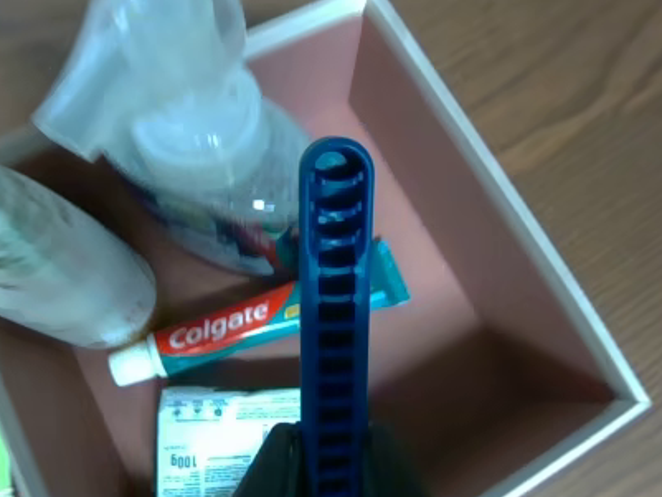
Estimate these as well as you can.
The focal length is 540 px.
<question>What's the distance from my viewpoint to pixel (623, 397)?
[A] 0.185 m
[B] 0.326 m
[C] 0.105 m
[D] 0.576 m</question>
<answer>A</answer>
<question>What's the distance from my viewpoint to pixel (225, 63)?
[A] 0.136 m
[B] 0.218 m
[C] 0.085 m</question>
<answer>A</answer>
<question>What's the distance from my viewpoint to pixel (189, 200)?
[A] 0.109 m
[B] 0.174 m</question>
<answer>B</answer>
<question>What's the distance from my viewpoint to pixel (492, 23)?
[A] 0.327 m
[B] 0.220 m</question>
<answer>A</answer>
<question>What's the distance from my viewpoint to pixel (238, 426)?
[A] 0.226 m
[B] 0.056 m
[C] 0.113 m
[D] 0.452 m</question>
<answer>A</answer>
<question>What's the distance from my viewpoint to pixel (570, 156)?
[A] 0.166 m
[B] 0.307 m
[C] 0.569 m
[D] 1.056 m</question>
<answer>B</answer>
